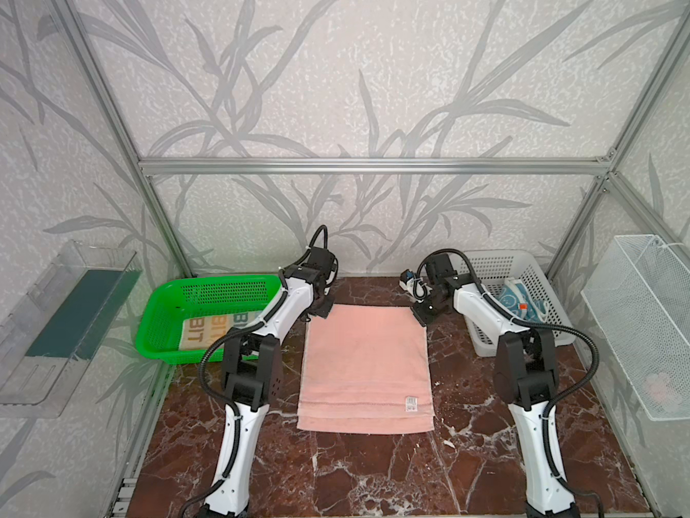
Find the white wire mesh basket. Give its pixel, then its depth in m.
(678, 366), 0.776 m
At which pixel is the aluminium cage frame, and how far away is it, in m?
(151, 169), 0.955 m
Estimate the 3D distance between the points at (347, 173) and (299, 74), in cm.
25.9
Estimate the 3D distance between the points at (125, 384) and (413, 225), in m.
0.892
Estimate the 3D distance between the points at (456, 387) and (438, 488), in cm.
25.9
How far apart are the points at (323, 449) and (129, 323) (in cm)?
59.0
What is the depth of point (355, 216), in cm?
112.0
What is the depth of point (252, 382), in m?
0.646
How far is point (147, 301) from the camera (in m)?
1.046
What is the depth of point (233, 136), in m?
0.926
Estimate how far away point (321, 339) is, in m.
1.044
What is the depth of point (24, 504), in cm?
66.3
